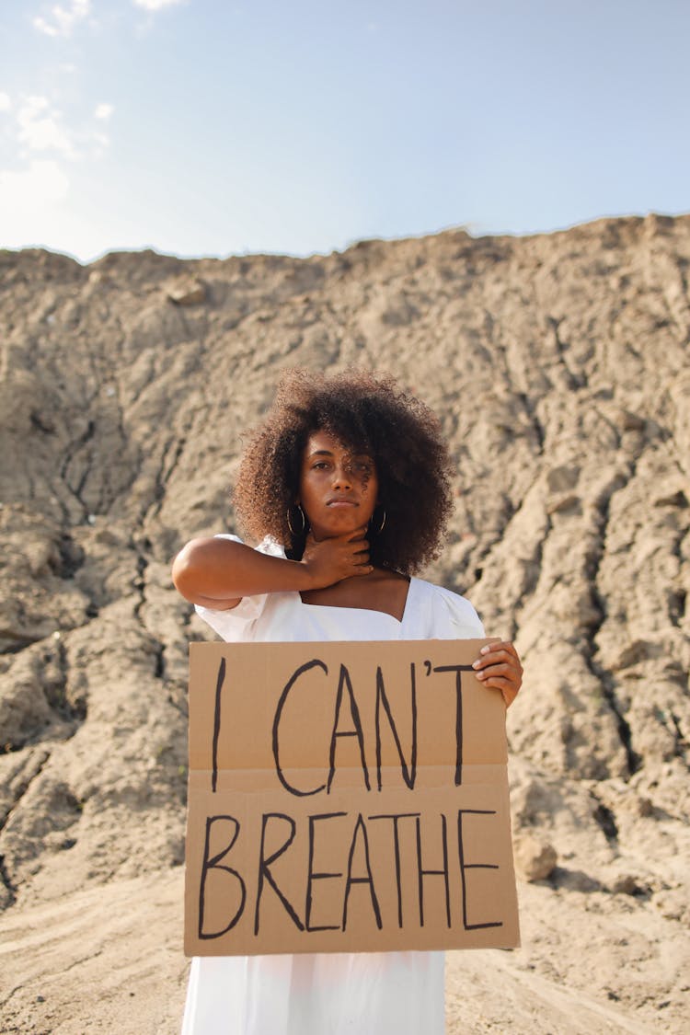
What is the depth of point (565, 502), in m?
7.96
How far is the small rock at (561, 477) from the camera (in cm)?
821.9
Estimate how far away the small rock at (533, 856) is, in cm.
471.9
